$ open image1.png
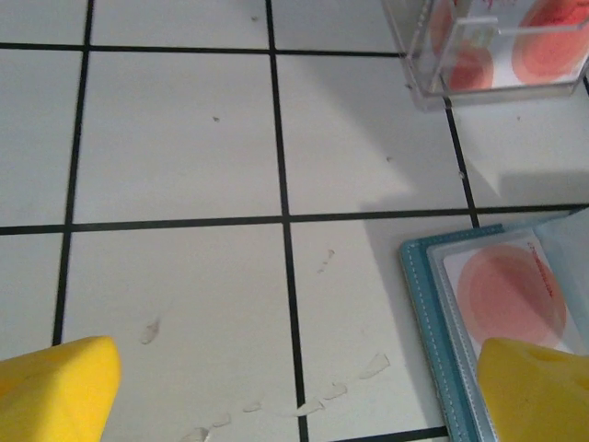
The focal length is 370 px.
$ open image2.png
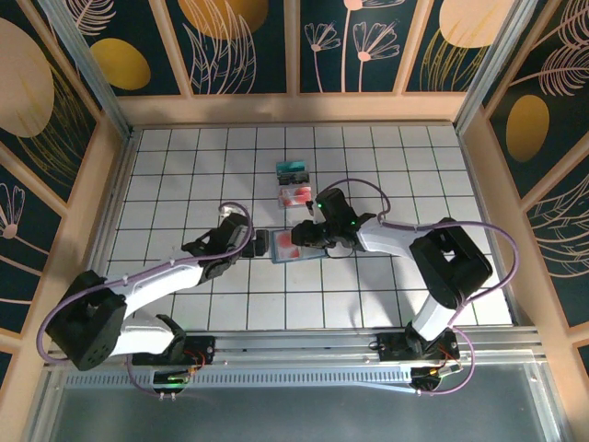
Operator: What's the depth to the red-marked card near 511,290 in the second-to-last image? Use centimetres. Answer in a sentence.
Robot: Seen from the camera, the red-marked card near 511,290 in the second-to-last image lies at a depth of 17.3 cm.
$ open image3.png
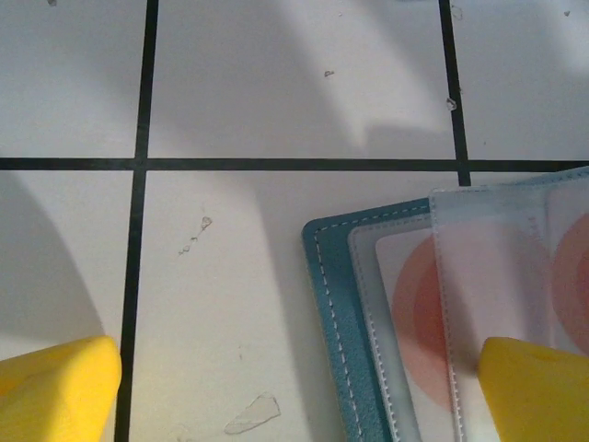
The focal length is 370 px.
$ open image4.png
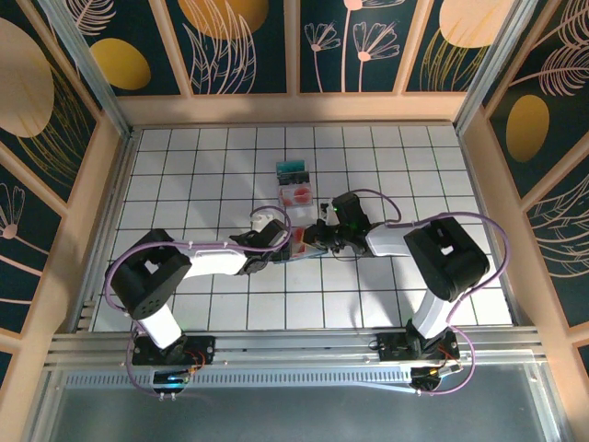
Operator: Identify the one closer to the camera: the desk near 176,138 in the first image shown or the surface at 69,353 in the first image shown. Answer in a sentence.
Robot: The nearer to the camera, of the desk near 176,138 in the first image shown and the surface at 69,353 in the first image shown, is the surface at 69,353 in the first image shown.
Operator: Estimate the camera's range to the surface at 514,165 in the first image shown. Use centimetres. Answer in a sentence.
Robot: As far as I can tell, the surface at 514,165 in the first image shown is 20.3 cm from the camera.
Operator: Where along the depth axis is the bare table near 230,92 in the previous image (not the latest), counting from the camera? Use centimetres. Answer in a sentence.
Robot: From the lens, the bare table near 230,92 in the previous image (not the latest) is about 11.5 cm away.
